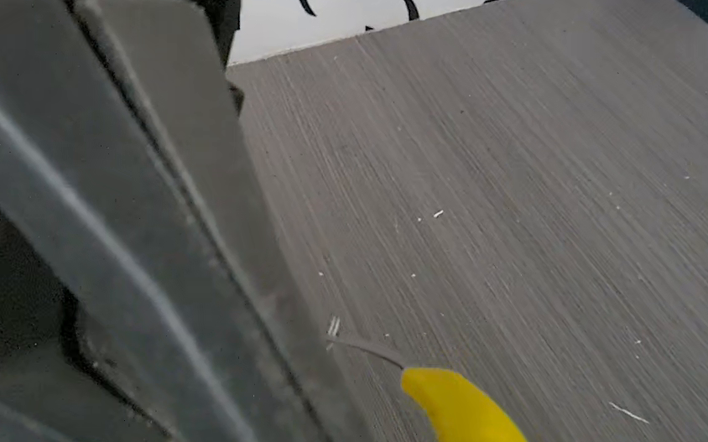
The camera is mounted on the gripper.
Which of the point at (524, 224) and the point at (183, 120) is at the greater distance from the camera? The point at (524, 224)
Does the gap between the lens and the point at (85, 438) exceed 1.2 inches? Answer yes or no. Yes
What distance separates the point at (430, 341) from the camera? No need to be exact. About 18 inches
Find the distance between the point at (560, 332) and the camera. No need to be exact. About 19 inches
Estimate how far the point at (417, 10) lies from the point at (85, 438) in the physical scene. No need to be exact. About 31 inches
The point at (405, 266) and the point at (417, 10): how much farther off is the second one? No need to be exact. About 11 inches
